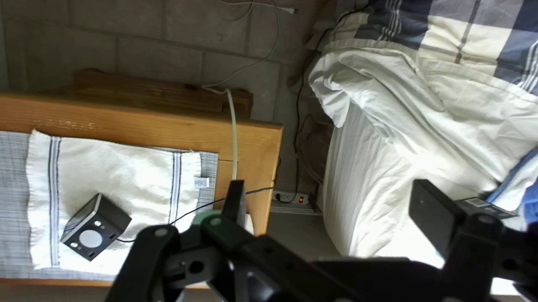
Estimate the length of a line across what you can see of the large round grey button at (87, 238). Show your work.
Real size ≈ 4.1 cm
Edge pixels: (79, 238), (102, 238)
Size in pixels = 102 - 79 = 23 px
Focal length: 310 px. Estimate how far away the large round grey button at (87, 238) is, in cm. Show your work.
Distance = focal length × real size / size in pixels = 310 × 4.1 / 23 = 55.3 cm
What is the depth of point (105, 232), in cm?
58.3
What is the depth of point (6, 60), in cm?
119.3
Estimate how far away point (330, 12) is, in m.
1.19
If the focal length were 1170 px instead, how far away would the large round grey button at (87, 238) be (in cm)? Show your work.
Distance = focal length × real size / size in pixels = 1170 × 4.1 / 23 = 208.6 cm
